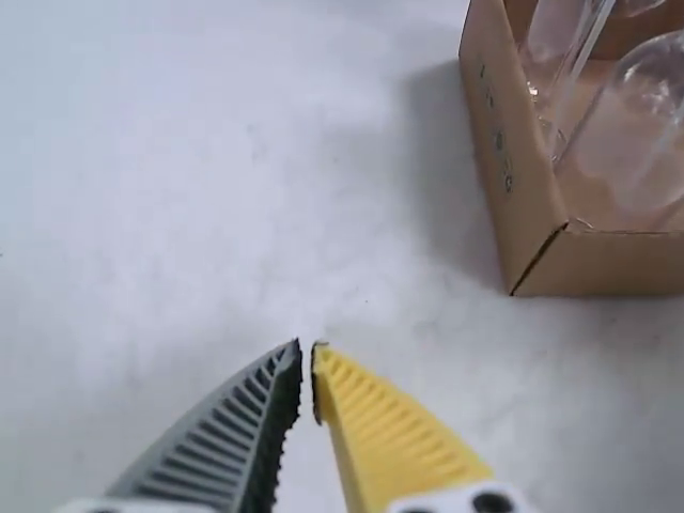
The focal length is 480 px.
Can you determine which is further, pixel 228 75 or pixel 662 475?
pixel 228 75

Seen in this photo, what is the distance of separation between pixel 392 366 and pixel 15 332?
0.466 ft

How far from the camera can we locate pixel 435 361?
0.181 metres

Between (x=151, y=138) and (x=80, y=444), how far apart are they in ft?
0.457

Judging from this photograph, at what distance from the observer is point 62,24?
27.5 centimetres

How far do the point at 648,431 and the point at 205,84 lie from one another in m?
0.249

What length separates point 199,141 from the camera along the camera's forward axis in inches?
9.17

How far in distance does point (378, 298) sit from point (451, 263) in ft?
0.117

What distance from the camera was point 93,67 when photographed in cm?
25.7

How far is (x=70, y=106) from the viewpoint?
0.242 m

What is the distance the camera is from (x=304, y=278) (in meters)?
0.196

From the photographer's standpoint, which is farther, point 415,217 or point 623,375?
point 415,217

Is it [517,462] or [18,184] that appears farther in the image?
[18,184]

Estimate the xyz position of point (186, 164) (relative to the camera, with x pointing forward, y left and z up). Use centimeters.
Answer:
(22.5, 7.3, 4.4)

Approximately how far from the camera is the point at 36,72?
10.00 inches

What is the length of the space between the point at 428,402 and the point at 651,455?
0.078 meters

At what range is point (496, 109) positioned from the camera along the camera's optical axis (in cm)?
21.0

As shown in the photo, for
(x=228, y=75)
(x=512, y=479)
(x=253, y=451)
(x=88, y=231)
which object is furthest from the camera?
(x=228, y=75)

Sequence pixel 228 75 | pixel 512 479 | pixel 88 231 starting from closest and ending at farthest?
pixel 512 479
pixel 88 231
pixel 228 75

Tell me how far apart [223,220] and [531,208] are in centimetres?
12.5

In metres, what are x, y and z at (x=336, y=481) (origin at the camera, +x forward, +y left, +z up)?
(0.158, 0.002, -0.073)

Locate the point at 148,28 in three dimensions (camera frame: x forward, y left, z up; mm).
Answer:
(275, 111, 130)

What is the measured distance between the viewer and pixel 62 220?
0.681ft
